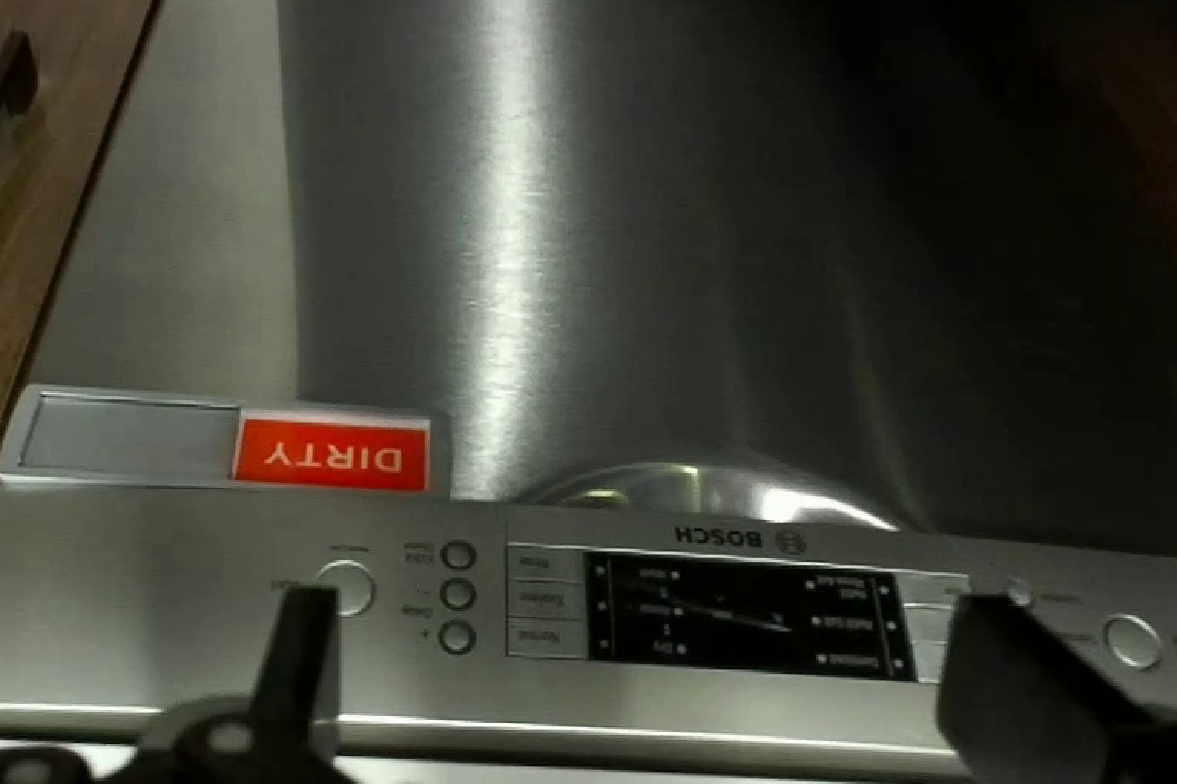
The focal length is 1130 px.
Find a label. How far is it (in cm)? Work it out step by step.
Pixel: (313, 450)
Opposite edges: (237, 444), (428, 456)
Apparent size = √((428 − 237)² + (456 − 444)²) = 191 px
True size ≈ 7.7 cm
Distance from the camera = focal length × true size ÷ apparent size = 1130 × 7.7 ÷ 191 = 45.6 cm
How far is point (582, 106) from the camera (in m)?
0.66
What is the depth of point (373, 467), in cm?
45.3
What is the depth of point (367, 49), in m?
0.68
